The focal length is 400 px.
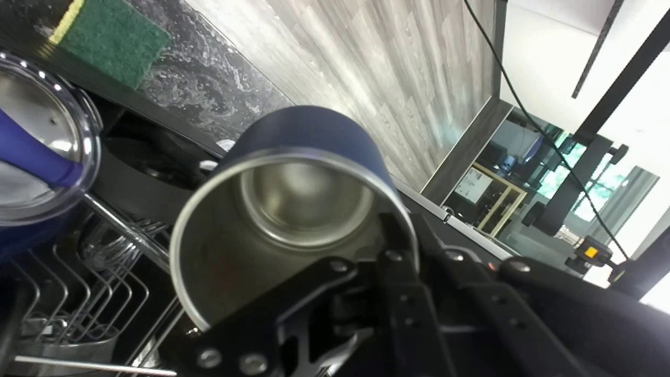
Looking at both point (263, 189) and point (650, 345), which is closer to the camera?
point (650, 345)

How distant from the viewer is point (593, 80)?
11.079ft

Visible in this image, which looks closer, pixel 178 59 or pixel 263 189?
pixel 263 189

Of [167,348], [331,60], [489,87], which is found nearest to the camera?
[167,348]

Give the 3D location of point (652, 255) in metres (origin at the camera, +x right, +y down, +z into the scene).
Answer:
(0.340, 0.072, 0.427)

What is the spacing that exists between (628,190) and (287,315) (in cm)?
534.9

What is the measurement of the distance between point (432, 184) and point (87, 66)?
15.394 feet

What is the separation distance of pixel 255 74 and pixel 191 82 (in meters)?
0.097

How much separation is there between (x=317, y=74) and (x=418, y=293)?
206.8 cm

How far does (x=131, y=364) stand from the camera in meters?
0.397

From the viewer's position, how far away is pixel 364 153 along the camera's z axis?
0.501 feet

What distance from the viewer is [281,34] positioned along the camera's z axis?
1731 millimetres

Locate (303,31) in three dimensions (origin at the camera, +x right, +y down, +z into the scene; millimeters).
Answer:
(-144, -714, 1813)

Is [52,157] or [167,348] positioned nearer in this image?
[52,157]

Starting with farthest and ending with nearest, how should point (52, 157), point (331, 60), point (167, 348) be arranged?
point (331, 60)
point (167, 348)
point (52, 157)

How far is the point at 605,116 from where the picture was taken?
59.7cm

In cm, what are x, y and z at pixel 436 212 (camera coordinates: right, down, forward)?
(87.2, 20.9, 340.5)

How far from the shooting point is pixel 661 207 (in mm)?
4154

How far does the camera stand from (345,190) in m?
0.220

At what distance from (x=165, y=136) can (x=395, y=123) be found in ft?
9.501

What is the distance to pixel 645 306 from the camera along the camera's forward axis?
4.06 inches

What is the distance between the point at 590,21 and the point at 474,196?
2.312 m

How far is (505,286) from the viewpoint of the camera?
4.13 inches
